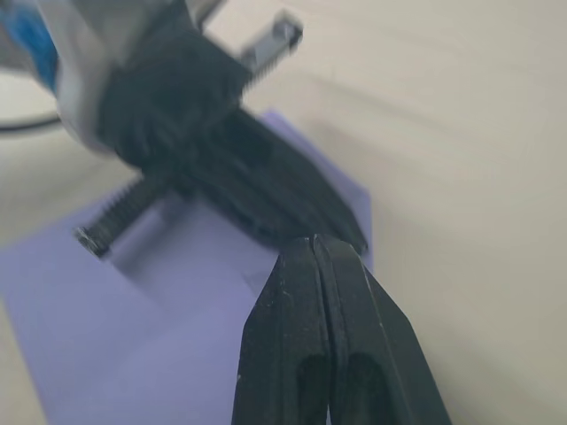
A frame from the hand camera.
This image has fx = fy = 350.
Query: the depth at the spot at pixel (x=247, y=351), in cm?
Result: around 6cm
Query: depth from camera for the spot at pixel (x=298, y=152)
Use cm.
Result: around 14cm
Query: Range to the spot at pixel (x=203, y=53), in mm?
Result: around 116mm
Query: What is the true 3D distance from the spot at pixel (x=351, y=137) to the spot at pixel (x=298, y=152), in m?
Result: around 0.06m
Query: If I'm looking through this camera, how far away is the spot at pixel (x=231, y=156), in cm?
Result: around 13cm
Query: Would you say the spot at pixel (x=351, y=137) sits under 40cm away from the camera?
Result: yes
